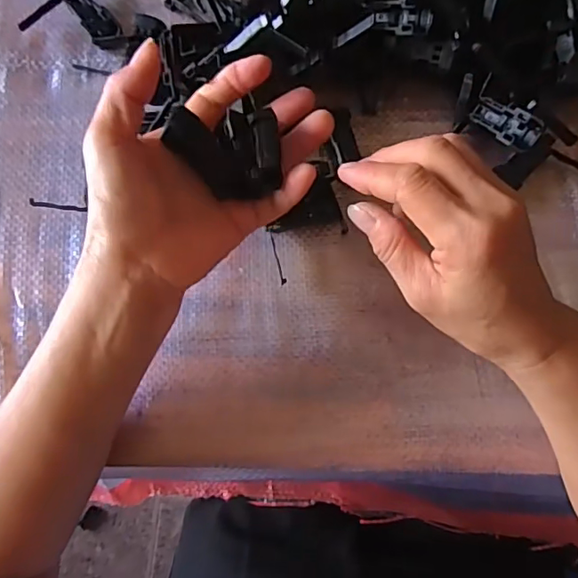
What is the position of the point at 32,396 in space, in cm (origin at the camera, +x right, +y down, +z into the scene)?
(-12.7, 5.3, 25.1)

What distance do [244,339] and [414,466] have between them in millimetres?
132

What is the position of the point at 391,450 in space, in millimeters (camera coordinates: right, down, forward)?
(63, 99, 306)

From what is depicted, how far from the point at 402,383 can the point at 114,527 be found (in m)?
0.887

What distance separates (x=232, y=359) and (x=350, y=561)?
0.222 m

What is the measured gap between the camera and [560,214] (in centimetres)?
33.5

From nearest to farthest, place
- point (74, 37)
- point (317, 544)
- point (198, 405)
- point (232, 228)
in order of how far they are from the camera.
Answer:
point (232, 228), point (198, 405), point (74, 37), point (317, 544)

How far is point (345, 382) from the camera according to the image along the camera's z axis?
0.313 m

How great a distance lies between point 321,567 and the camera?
412 millimetres

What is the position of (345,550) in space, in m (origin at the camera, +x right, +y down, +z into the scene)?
(0.047, 0.218, 0.414)

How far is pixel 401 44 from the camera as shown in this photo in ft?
1.054

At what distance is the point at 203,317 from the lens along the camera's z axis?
1.061ft

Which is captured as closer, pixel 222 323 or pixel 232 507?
pixel 222 323

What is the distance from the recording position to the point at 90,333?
0.245 m

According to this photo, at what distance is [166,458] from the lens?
0.325 meters

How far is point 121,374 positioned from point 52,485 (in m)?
0.068

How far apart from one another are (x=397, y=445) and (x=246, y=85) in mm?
228

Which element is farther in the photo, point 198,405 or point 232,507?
point 232,507

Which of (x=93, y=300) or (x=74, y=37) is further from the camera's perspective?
(x=74, y=37)

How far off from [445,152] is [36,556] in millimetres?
292

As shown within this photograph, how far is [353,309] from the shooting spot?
0.325 meters

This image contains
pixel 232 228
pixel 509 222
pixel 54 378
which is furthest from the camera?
pixel 232 228

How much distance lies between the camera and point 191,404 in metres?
0.315
